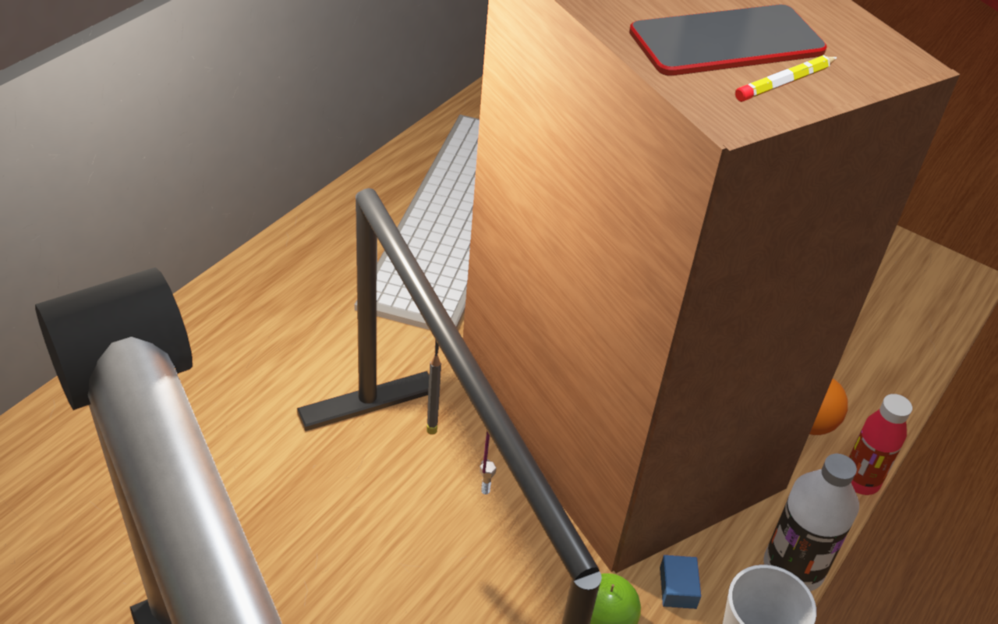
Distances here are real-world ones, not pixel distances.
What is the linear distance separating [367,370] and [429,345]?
14.5cm

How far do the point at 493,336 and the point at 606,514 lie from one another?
0.769ft

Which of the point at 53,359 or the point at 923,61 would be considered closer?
the point at 53,359

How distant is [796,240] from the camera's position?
3.099 ft

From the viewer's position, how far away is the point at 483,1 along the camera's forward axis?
172.9 centimetres

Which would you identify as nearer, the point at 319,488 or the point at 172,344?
the point at 172,344

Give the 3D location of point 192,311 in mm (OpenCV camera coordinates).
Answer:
(-377, 0, 1416)

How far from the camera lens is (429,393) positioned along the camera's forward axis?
3.513 feet

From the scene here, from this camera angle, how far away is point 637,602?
1116mm

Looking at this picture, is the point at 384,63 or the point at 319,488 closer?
the point at 319,488

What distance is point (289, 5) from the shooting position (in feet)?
4.474

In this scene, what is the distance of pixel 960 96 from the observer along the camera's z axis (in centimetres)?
358.6

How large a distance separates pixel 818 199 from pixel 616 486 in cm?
35.9

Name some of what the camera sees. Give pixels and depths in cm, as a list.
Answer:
- pencil (783, 78): 87.0 cm

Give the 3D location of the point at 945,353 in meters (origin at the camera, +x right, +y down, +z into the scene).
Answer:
(0.567, 0.053, 1.464)

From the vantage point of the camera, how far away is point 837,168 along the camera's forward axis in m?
0.905

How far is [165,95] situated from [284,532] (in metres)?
0.491

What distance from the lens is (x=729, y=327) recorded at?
981 mm
